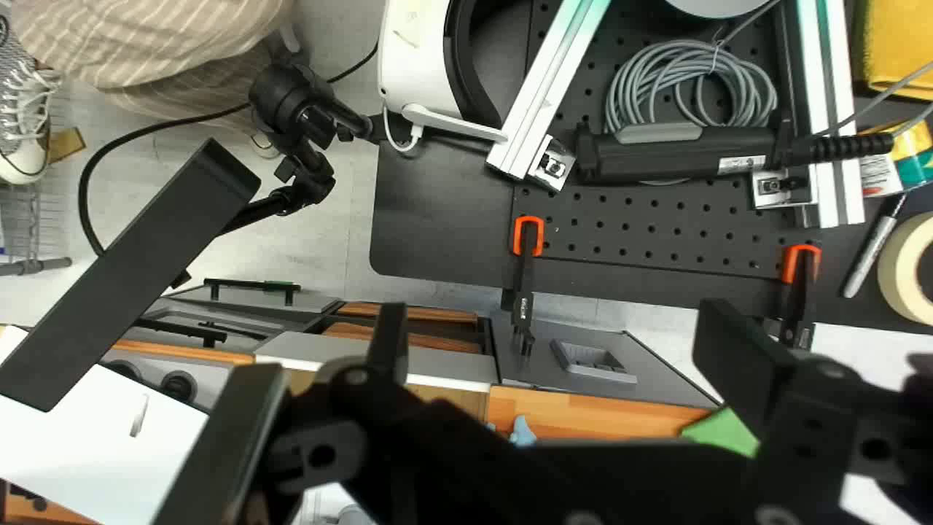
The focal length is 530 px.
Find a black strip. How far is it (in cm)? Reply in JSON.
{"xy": [212, 187], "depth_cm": 27.8}
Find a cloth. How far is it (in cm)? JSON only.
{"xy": [902, 57], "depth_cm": 54.1}
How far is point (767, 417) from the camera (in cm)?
12.6
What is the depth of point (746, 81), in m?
0.539
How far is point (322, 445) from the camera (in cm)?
11.2
